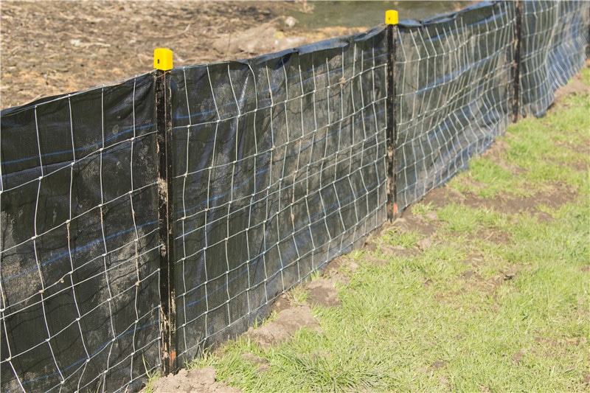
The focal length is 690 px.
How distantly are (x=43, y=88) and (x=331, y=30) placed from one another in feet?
16.6

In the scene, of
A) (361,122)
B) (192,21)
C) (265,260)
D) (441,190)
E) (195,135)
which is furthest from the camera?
(192,21)

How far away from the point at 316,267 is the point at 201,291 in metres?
1.30

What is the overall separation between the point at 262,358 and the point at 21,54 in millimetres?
5973

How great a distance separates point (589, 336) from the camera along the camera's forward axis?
4.70 metres

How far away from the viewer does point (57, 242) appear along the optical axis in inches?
130

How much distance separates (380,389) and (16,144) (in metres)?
2.45

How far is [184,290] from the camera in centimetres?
408

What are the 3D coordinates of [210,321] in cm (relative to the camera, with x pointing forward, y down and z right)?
(432, 78, -53)

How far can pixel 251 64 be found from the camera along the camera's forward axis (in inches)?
170

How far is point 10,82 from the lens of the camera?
7672 millimetres

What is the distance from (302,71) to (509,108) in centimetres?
473

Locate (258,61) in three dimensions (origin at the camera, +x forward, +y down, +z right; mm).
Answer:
(4359, -849, -230)

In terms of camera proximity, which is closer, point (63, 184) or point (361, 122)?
point (63, 184)

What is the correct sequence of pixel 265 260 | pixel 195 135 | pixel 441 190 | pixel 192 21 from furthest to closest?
pixel 192 21 → pixel 441 190 → pixel 265 260 → pixel 195 135

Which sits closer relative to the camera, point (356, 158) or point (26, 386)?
point (26, 386)

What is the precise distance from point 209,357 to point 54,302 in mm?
1240

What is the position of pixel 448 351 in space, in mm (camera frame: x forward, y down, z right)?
(4465, 997, 990)

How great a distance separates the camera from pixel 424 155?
6719 mm

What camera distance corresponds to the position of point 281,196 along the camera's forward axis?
15.7ft

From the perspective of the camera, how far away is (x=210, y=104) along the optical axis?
4039 millimetres

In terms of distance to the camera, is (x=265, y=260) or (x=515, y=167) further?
(x=515, y=167)

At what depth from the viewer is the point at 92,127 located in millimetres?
3367
